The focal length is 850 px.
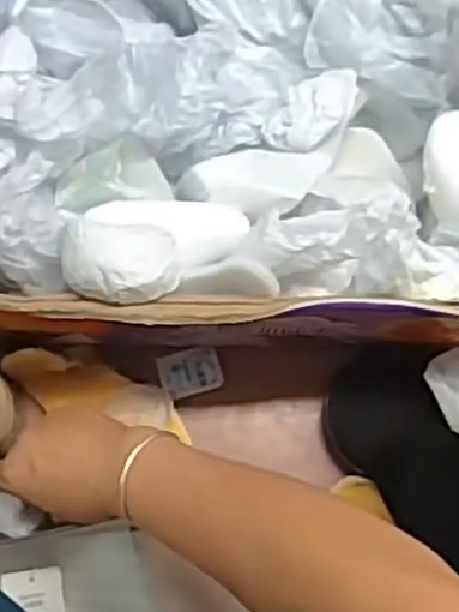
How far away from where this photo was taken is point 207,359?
2.082 ft

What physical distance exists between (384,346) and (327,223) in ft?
0.32

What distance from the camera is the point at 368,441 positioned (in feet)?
1.91

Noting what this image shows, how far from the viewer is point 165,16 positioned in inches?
23.63

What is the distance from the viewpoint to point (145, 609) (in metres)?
0.51

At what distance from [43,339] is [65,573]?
0.17m

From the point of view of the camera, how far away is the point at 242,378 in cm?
63.6

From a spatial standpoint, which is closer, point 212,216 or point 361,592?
point 361,592

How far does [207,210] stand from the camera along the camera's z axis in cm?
54.2

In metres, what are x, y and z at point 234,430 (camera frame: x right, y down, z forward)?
(0.004, 0.093, 0.637)

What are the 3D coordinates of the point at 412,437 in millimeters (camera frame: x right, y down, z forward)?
(119, 87, 567)

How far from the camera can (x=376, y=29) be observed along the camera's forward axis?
1.935 ft

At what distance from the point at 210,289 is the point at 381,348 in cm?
13.3

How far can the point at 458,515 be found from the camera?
55.6cm

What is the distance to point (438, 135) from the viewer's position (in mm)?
581

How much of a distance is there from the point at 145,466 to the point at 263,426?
0.18 meters

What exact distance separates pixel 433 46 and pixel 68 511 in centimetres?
37.1

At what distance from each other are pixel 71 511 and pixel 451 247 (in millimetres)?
303

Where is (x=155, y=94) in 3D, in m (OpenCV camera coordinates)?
(-0.047, -0.125, 0.547)
